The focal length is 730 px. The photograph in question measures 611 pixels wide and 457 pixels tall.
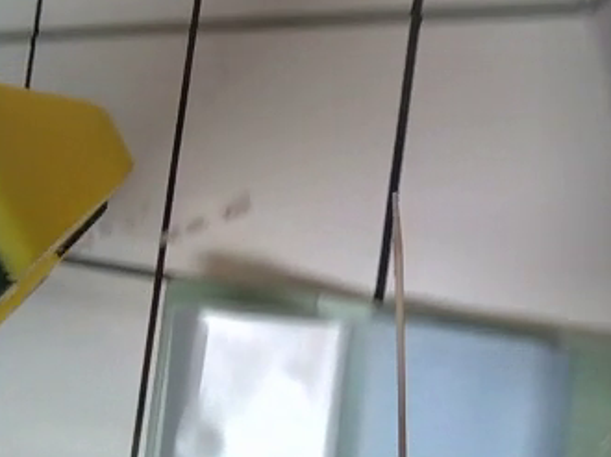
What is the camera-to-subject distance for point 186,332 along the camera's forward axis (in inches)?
11.26

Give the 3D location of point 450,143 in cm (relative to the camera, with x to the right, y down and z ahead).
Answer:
(4.7, -2.7, 23.1)

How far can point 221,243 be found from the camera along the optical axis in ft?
0.920

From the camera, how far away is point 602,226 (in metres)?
0.201

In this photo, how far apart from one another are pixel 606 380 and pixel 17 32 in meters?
0.309

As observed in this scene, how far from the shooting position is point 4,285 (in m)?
0.118

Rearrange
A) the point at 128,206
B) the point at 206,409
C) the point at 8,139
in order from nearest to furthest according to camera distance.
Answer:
1. the point at 8,139
2. the point at 206,409
3. the point at 128,206

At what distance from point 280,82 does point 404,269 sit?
8.7 cm

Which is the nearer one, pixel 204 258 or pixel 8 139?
pixel 8 139

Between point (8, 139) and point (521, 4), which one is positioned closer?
point (8, 139)

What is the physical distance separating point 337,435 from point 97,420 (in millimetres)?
116

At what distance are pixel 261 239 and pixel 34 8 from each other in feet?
0.586

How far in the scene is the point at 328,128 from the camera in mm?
258

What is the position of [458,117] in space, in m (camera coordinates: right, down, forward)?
(0.049, -0.035, 0.230)

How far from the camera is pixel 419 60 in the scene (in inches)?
9.46

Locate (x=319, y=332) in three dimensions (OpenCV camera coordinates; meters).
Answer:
(0.005, 0.036, 0.252)

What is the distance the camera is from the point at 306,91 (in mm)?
265

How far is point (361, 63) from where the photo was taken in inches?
9.96

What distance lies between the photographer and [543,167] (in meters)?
0.213

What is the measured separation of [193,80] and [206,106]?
14mm

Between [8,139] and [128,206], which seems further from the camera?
[128,206]

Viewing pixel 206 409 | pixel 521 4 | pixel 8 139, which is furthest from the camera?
pixel 206 409

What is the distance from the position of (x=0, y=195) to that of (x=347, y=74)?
0.518 feet
